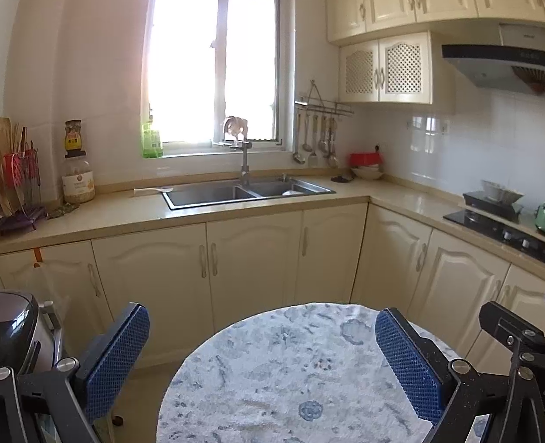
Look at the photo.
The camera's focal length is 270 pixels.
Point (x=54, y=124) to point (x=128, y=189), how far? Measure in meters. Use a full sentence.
The straight-line distance between point (x=54, y=124) and point (x=128, y=189) is 0.559 m.
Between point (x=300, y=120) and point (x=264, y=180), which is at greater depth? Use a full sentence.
Given point (x=300, y=120) and point (x=264, y=180), the farther one from the lens is point (x=300, y=120).
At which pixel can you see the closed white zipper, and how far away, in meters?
I can't spot any closed white zipper.
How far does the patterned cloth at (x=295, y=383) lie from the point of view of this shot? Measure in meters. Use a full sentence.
The patterned cloth at (x=295, y=383) appears at a camera distance of 0.379 m.
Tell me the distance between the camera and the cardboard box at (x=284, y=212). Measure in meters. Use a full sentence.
I can't tell, because I don't see any cardboard box.
